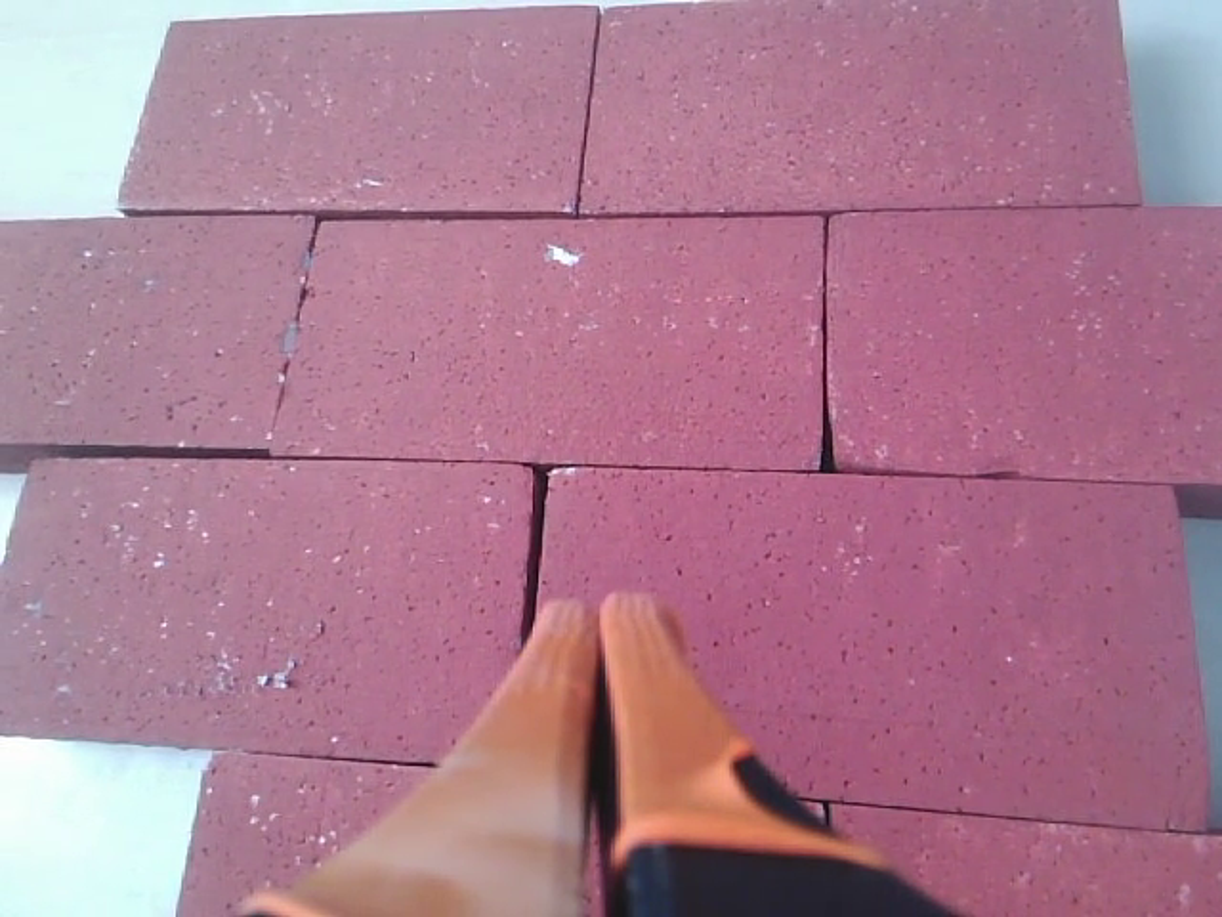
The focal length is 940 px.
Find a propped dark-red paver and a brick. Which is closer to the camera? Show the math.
Propped dark-red paver: at (325, 610), depth ~ 39.0 cm
Brick: at (923, 640), depth ~ 34.8 cm
Depths: 34.8 < 39.0
Closer: brick
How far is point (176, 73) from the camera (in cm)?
50.5
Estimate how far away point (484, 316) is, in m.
0.425
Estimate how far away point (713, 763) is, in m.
0.079
